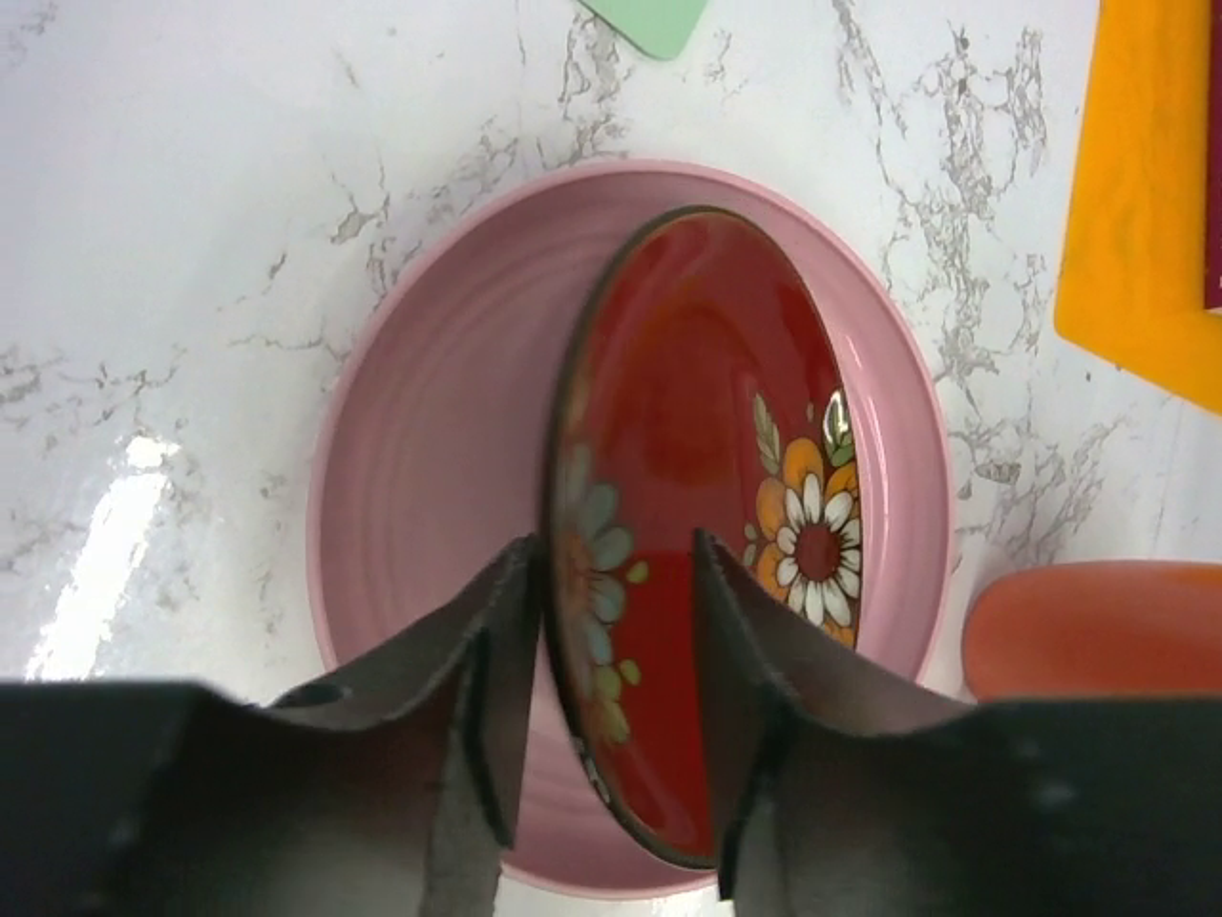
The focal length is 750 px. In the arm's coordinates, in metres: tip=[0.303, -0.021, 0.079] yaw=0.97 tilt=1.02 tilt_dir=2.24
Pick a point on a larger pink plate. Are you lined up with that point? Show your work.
Larger pink plate: pixel (434, 434)
Spot straight below the gripper: (594, 552)
Gap right in the picture ≈ -0.023 m
Gap up in the picture ≈ 0.029 m
Picture right, in the arm's axes = (cos(yaw), sin(yaw)) = (cos(0.97), sin(0.97)) = (0.565, 0.825)
Picture up, in the arm's axes = (-sin(yaw), cos(yaw)) = (-0.825, 0.565)
Move = gap right · picture right + gap up · picture up = -0.023 · (0.565, 0.825) + 0.029 · (-0.825, 0.565) = (-0.037, -0.003) m
New position = tip + move = (0.303, -0.021) + (-0.037, -0.003) = (0.266, -0.024) m
Distance to move = √((-0.037)² + (-0.003)²) = 0.037 m
Lined up (within 0.02 m)? 0.037 ≥ 0.02, so no
